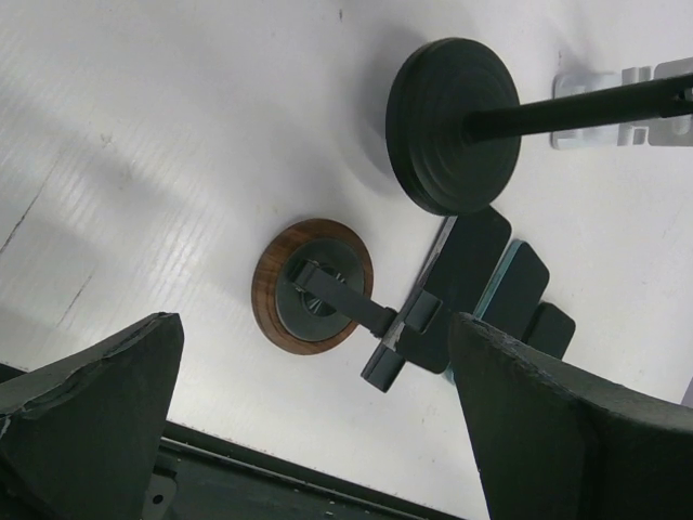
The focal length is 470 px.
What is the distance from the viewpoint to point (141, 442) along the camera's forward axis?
11.3 cm

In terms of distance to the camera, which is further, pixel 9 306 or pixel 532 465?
pixel 9 306

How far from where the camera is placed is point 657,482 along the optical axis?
0.059 m

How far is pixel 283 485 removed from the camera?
0.341 metres

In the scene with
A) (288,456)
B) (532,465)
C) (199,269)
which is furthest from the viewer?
(288,456)

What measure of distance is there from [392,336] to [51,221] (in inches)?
7.81

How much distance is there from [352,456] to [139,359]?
29.9 centimetres

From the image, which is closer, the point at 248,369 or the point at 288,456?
the point at 248,369

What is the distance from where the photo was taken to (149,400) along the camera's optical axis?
0.388 feet

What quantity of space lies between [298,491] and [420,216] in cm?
22.9

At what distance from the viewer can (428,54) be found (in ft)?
0.932

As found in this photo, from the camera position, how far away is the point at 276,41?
27.9cm

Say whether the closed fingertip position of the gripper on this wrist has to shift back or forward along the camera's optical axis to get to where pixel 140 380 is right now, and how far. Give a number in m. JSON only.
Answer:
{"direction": "back", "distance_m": 0.037}

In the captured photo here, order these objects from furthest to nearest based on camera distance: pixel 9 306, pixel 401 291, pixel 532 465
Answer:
pixel 401 291, pixel 9 306, pixel 532 465

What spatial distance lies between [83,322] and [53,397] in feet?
0.623

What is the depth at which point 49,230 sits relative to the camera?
22.7 cm

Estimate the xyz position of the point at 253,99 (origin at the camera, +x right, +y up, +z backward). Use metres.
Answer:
(-0.055, 0.095, -0.276)

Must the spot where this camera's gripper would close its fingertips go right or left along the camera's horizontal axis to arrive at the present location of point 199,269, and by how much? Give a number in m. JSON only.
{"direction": "left", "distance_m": 0.077}

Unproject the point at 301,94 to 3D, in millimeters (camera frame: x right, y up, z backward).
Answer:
(-29, 103, -294)

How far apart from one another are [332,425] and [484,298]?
0.175 metres

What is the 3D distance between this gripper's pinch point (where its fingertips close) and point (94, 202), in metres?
0.158

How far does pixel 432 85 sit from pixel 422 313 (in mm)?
139

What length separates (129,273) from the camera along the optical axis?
0.831ft

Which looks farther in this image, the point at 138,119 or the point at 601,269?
the point at 601,269

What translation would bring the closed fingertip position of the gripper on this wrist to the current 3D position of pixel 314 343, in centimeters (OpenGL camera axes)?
(-1.2, -3.8, -17.5)

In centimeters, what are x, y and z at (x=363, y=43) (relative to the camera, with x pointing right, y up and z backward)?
(1.1, 14.3, -31.3)

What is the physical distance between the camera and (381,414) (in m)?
0.384
